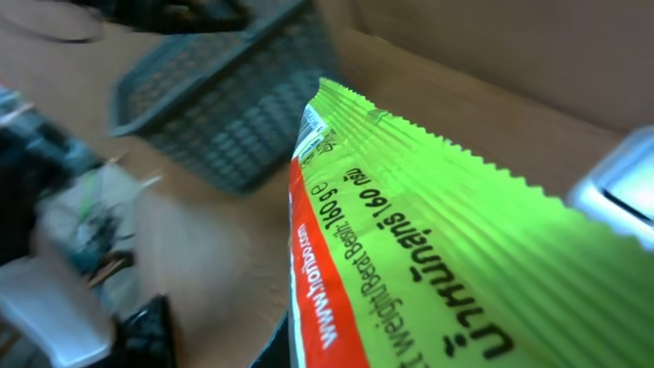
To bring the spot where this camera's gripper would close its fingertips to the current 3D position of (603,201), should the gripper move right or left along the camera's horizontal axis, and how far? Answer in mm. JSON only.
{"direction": "right", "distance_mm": 306}

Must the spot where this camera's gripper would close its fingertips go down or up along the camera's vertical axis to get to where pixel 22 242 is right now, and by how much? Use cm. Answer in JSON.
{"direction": "down", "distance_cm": 2.3}

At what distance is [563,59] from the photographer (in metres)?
0.460

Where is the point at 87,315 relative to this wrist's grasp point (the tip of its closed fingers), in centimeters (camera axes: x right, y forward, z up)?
(-29.5, 31.5, -13.1)

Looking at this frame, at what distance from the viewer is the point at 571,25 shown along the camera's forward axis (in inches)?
16.52

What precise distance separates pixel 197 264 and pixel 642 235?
684 millimetres

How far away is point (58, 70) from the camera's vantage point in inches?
28.06

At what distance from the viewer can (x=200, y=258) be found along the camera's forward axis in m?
0.685

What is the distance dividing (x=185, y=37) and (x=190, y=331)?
61.0 centimetres

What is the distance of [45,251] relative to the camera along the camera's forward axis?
34.4 centimetres

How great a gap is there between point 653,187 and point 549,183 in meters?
0.124

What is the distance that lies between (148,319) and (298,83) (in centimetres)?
52.1

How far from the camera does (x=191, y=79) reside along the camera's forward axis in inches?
20.12

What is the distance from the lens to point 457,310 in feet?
0.187

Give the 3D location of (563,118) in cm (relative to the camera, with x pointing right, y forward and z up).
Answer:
(37.0, 50.8, 10.0)

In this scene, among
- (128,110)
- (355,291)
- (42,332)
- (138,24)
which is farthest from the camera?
(128,110)

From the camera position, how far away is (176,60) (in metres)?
0.744

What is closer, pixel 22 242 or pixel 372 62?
pixel 22 242

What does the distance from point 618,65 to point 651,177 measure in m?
0.153

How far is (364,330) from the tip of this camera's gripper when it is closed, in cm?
3.5

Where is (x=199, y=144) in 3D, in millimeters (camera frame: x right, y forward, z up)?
(-219, 582, 67)

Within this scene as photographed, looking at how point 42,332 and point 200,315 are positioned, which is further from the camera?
point 200,315

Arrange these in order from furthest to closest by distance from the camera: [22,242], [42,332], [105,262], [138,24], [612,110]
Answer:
[105,262], [612,110], [42,332], [22,242], [138,24]

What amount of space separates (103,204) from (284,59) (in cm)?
303.0

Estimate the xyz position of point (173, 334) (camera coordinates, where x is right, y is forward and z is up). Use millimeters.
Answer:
(-272, 592, -274)

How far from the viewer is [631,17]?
14.23 inches

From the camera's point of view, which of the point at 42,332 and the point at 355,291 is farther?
the point at 42,332
